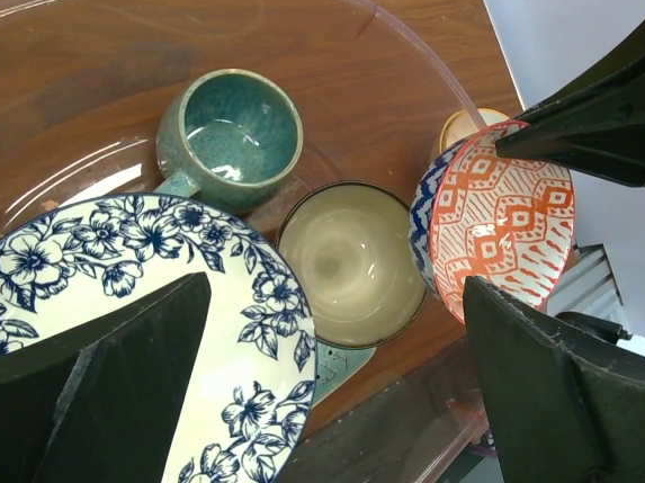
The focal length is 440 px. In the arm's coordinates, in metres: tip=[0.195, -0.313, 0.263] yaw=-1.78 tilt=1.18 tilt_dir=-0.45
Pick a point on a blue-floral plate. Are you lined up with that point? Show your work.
Blue-floral plate: pixel (87, 258)
Where the gripper would land if lowered straight down: (191, 318)
Error right in the picture ≈ -0.077 m
Error up in the picture ≈ 0.031 m
Picture right, in the arm's axes = (cos(yaw), sin(yaw)) = (cos(-1.78), sin(-1.78)) = (-0.208, -0.978)
Picture up, in the arm's axes = (-sin(yaw), cos(yaw)) = (0.978, -0.208)
Move = error right · picture right + error up · picture up = -0.077 · (-0.208, -0.978) + 0.031 · (0.978, -0.208) = (0.046, 0.069) m
Goal = tip + move = (0.195, -0.313) + (0.046, 0.069) = (0.241, -0.244) m
Distance to move = √(0.046² + 0.069²) = 0.083 m
Lined up (within 0.02 m)? 0.083 ≥ 0.02, so no
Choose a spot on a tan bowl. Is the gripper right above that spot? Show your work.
Tan bowl: pixel (342, 241)
Where the gripper would land if lowered straight down: (191, 318)
Error right in the picture ≈ 0.113 m
Error up in the picture ≈ 0.068 m
Picture right, in the arm's axes = (cos(yaw), sin(yaw)) = (cos(-1.78), sin(-1.78)) = (-0.208, -0.978)
Picture up, in the arm's axes = (-sin(yaw), cos(yaw)) = (0.978, -0.208)
Move = error right · picture right + error up · picture up = 0.113 · (-0.208, -0.978) + 0.068 · (0.978, -0.208) = (0.043, -0.125) m
Goal = tip + move = (0.195, -0.313) + (0.043, -0.125) = (0.238, -0.438) m
Distance to move = √(0.043² + (-0.125)²) = 0.132 m
Lined up (within 0.02 m)? 0.132 ≥ 0.02, so no
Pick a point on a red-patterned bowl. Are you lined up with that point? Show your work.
Red-patterned bowl: pixel (502, 218)
Where the gripper would land if lowered straight down: (191, 318)
Error right in the picture ≈ 0.152 m
Error up in the picture ≈ 0.060 m
Picture right, in the arm's axes = (cos(yaw), sin(yaw)) = (cos(-1.78), sin(-1.78)) = (-0.208, -0.978)
Picture up, in the arm's axes = (-sin(yaw), cos(yaw)) = (0.978, -0.208)
Move = error right · picture right + error up · picture up = 0.152 · (-0.208, -0.978) + 0.060 · (0.978, -0.208) = (0.027, -0.161) m
Goal = tip + move = (0.195, -0.313) + (0.027, -0.161) = (0.222, -0.474) m
Distance to move = √(0.027² + (-0.161)²) = 0.163 m
Lined up (within 0.02 m)? 0.163 ≥ 0.02, so no
